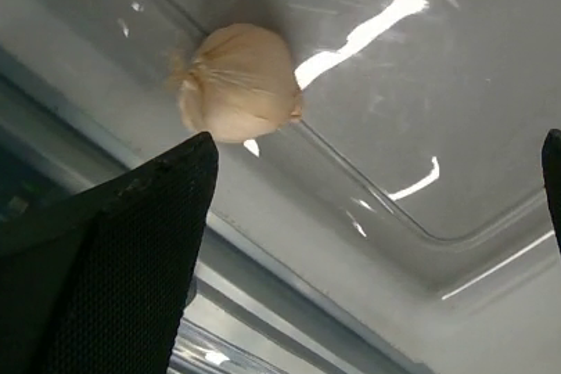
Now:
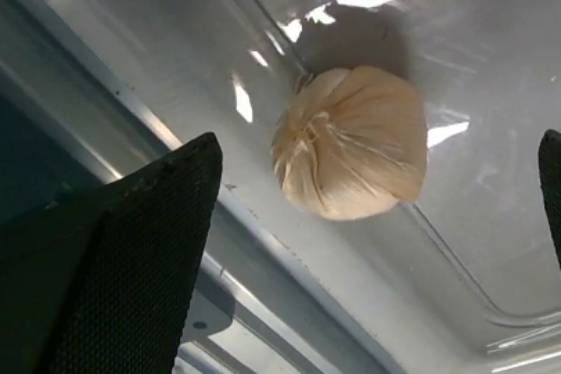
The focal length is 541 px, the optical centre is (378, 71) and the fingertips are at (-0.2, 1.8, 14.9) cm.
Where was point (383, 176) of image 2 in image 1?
[243, 101]
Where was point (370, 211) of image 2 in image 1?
[250, 132]
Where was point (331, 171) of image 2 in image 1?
[210, 101]
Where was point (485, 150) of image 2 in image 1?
[370, 80]
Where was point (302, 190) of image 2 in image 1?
[195, 120]
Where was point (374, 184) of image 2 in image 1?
[239, 108]
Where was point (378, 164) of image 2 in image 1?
[239, 91]
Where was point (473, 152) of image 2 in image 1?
[361, 83]
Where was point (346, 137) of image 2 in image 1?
[215, 74]
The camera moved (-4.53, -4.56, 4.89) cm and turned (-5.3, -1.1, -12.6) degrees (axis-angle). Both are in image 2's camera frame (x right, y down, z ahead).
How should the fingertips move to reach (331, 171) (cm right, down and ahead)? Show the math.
Match in image 1: (210, 101)
Lens distortion: small
With the camera's turn undone = (210, 101) rotated by (5.3, 1.1, 12.6) degrees = (224, 15)
Parallax in y = 15 - 171 = -156 px
Pixels from centre = 15 - 71 = -56 px
Depth = (focal length * move down - pixels from centre * move ahead) / parallax = (541 * (-4.56) - (-56) * 4.89) / (-156) = (-2466.96 - (-273.84)) / (-156) = -2193.12 / (-156) = 14.1 cm
Right of the camera = (x - centre x) * depth / focal length = (331 - 378) * 14.1 / 541 = -1.2 cm
Down from the camera = (y - centre y) * depth / focal length = (171 - 71) * 14.1 / 541 = 2.6 cm
Offset = (right, down, depth) - fingertips = (-1.2, 2.6, 14.1) - (-0.2, 1.8, 14.9) = (-1.0, 0.8, -0.8) cm
Between the fingers? yes
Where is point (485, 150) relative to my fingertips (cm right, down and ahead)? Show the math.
Match in image 1: (370, 80)
Lens distortion: small
With the camera's turn undone = (370, 80) rotated by (5.3, 1.1, 12.6) degrees = (384, 29)
Parallax in y = 29 - 150 = -121 px
Pixels from centre = 29 - 71 = -42 px
Depth = (focal length * move down - pixels from centre * move ahead) / parallax = (541 * (-4.56) - (-42) * 4.89) / (-121) = (-2466.96 - (-205.38)) / (-121) = -2261.58 / (-121) = 18.7 cm
Right of the camera = (x - centre x) * depth / focal length = (485 - 378) * 18.7 / 541 = 3.7 cm
Down from the camera = (y - centre y) * depth / focal length = (150 - 71) * 18.7 / 541 = 2.7 cm
Offset = (right, down, depth) - fingertips = (3.7, 2.7, 18.7) - (-0.2, 1.8, 14.9) = (3.9, 0.9, 3.8) cm
Between the fingers? no
